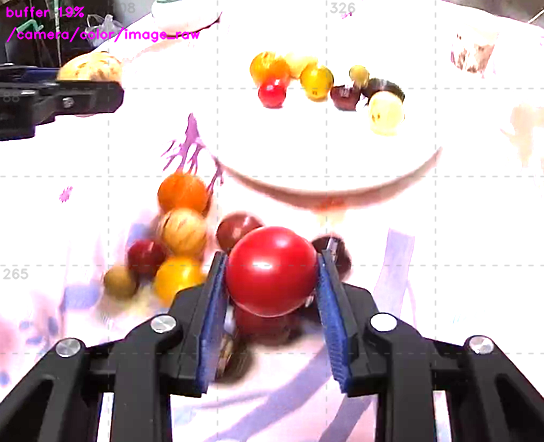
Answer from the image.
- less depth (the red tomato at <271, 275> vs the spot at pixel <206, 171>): the red tomato at <271, 275>
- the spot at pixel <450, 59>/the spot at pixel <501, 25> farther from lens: the spot at pixel <450, 59>
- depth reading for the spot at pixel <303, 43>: 38.4 centimetres
